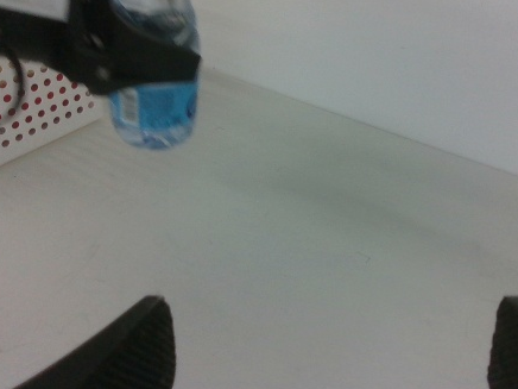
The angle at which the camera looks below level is 38°.
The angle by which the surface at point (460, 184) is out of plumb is 90°.
